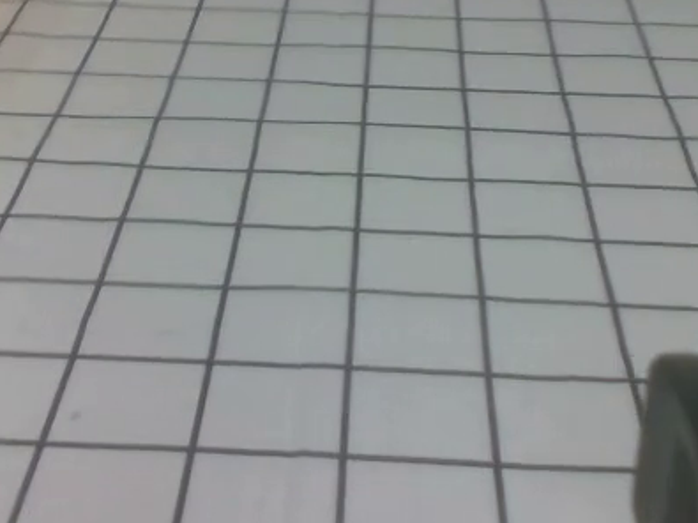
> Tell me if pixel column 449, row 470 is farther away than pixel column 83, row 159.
nope
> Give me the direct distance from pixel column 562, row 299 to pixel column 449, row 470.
~3.8in
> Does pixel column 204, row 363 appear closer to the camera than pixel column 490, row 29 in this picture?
yep
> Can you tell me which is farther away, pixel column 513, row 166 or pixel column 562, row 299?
pixel column 513, row 166
